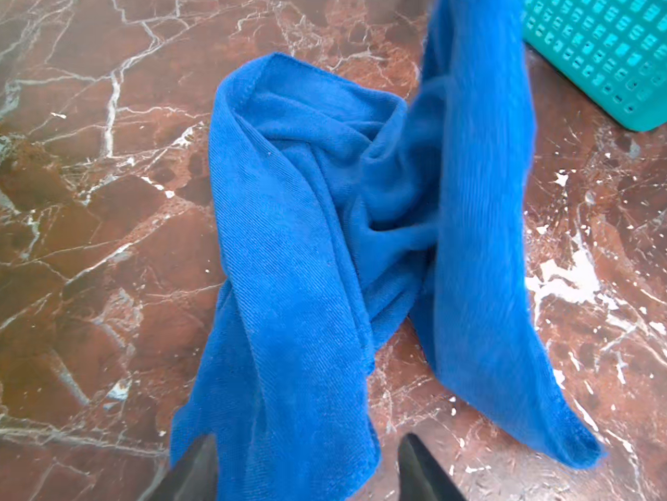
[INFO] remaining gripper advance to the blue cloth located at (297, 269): 10.0 centimetres
